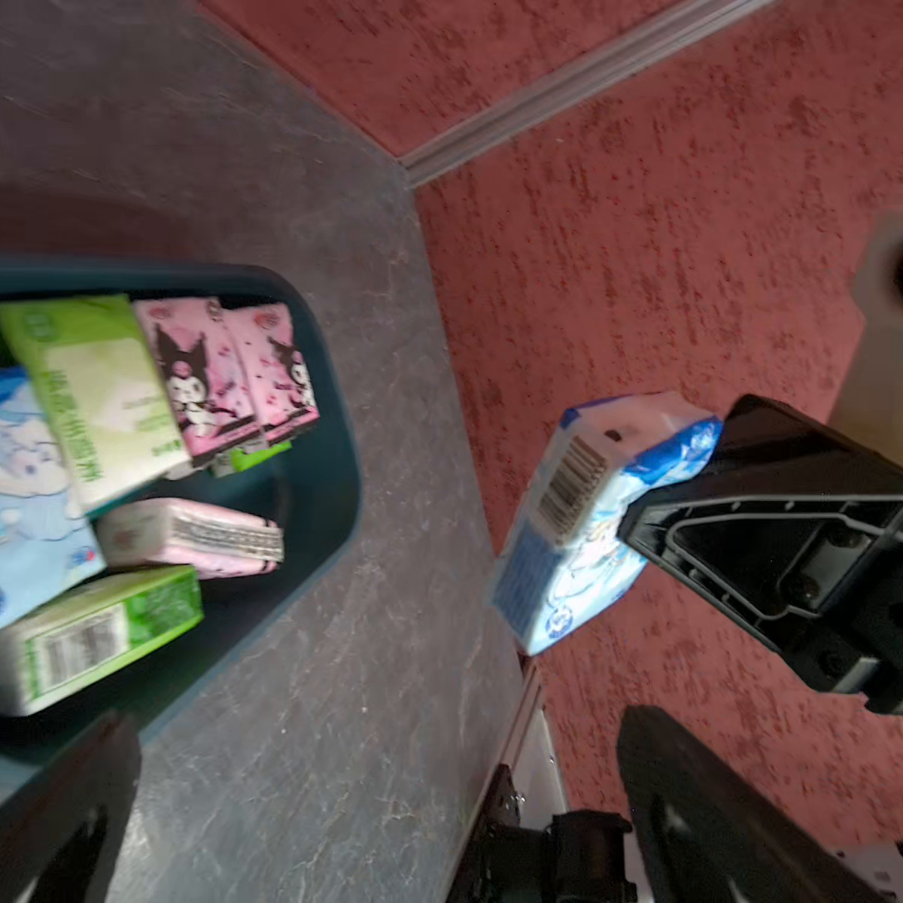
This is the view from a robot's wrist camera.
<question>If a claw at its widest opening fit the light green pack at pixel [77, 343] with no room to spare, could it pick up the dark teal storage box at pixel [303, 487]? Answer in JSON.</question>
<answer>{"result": "no"}</answer>
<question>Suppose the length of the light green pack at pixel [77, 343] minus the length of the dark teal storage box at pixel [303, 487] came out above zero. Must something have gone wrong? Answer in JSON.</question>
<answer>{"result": "yes"}</answer>
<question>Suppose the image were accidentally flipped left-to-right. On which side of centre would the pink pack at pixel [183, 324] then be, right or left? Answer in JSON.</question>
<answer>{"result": "right"}</answer>
